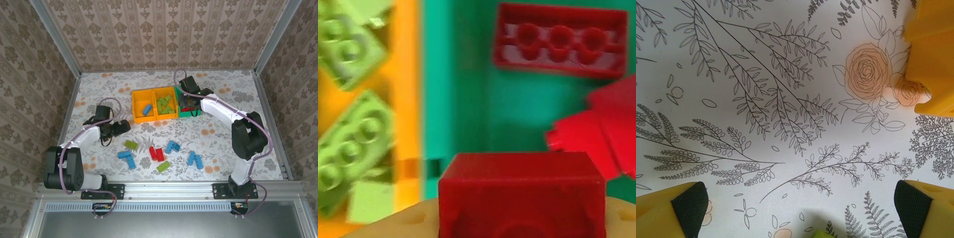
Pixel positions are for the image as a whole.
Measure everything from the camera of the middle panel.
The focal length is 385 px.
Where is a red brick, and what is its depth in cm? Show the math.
Location: (521, 229)
Opposite edges: (439, 229), (605, 229)
Size in pixels = 605 - 439 = 166 px
True size ≈ 3.1 cm
Depth = focal length × true size / size in pixels = 385 × 3.1 / 166 = 7.2 cm
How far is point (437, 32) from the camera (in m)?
0.135
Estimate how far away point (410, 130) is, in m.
0.132
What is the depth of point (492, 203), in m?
0.072
